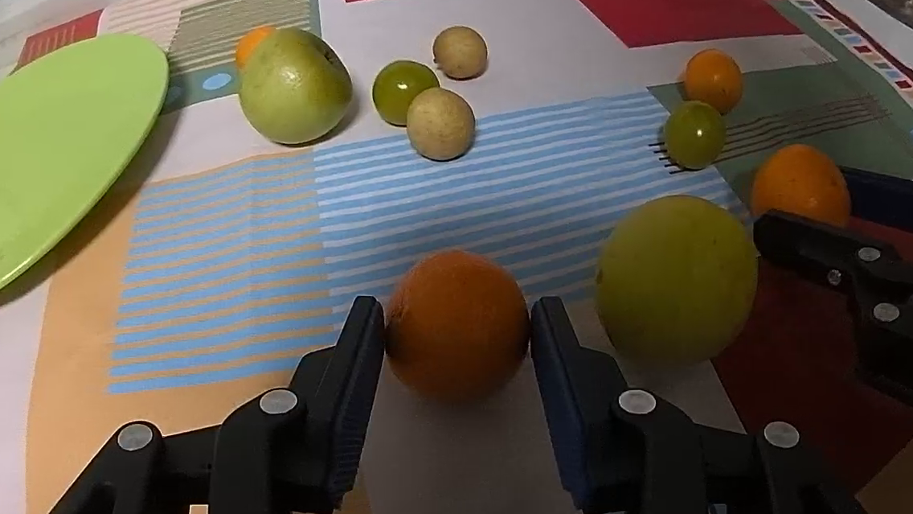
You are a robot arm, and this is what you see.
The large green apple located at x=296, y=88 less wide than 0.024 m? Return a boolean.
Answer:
false
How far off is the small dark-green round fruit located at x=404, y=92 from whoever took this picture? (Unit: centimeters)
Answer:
Its depth is about 20.6 cm.
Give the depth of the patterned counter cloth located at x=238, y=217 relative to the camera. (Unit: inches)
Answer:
7.2 in.
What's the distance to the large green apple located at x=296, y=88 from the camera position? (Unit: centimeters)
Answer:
About 18.6 cm.
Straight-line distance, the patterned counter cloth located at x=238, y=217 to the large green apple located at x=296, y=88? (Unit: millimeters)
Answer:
They're about 56 mm apart.
